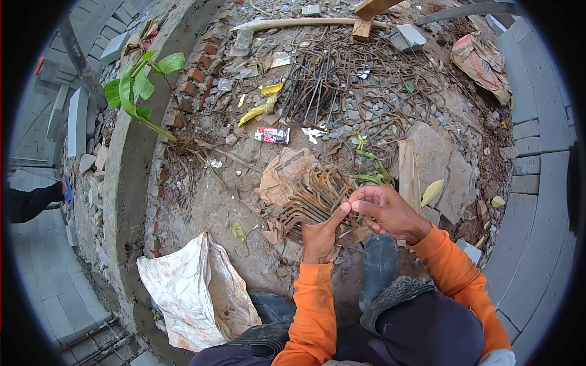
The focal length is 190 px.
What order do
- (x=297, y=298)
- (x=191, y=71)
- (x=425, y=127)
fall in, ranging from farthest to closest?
(x=191, y=71)
(x=425, y=127)
(x=297, y=298)

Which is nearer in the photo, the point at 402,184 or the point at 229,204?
the point at 402,184

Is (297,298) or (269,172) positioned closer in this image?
(297,298)

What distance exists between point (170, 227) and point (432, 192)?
938 millimetres

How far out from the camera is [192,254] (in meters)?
0.543

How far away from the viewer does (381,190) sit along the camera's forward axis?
306 millimetres

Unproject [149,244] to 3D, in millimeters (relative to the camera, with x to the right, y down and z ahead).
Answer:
(-618, 238, 592)

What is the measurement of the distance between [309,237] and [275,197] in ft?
0.877

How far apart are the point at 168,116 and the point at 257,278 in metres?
0.684

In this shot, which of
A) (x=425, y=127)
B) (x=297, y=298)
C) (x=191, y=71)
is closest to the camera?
(x=297, y=298)

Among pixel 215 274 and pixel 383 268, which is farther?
pixel 215 274

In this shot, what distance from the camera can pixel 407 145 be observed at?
428 millimetres

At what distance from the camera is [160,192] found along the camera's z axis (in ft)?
1.940

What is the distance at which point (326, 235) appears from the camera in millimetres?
318

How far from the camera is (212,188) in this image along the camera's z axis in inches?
23.40

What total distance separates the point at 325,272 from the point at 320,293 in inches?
1.77

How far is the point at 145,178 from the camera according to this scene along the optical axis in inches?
21.77

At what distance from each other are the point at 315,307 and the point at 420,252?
0.741 ft

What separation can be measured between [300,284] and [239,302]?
32.8 centimetres

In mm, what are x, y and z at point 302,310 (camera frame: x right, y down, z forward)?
(14, 240, 313)

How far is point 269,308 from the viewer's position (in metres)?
0.509

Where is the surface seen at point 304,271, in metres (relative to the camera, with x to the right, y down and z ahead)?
(0.018, 0.158, 0.329)

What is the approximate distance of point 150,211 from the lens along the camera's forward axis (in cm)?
58.7
